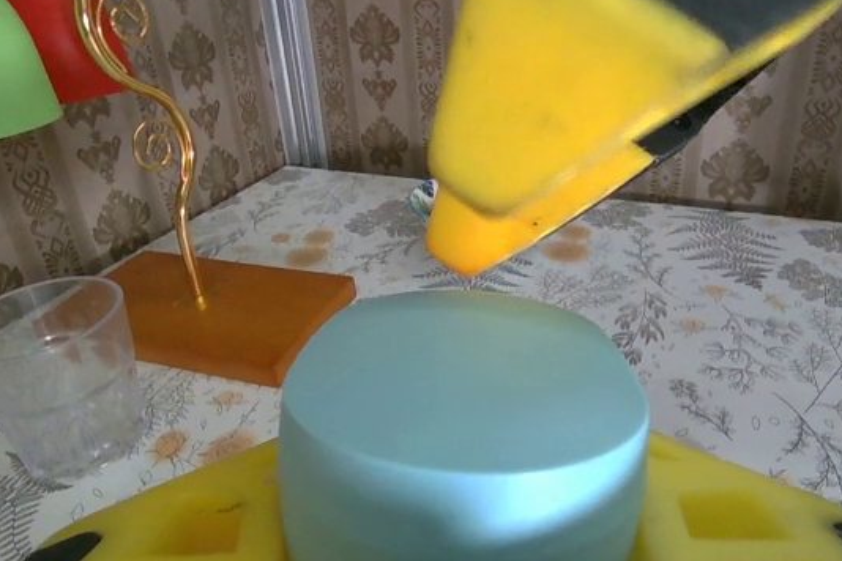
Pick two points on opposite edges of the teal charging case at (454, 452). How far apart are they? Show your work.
Actual span ≈ 3.5 cm
Edges: (279, 452), (645, 452)
Span in the image = 645 - 279 = 366 px
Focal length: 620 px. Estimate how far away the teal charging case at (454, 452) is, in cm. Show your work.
Depth = focal length * actual span / span in the image = 620 * 3.5 / 366 = 5.9 cm
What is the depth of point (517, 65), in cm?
7.9
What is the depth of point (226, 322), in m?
0.449
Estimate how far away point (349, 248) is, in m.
0.586
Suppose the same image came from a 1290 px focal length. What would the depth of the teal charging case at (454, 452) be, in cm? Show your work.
Depth = focal length * actual span / span in the image = 1290 * 3.5 / 366 = 12.3 cm
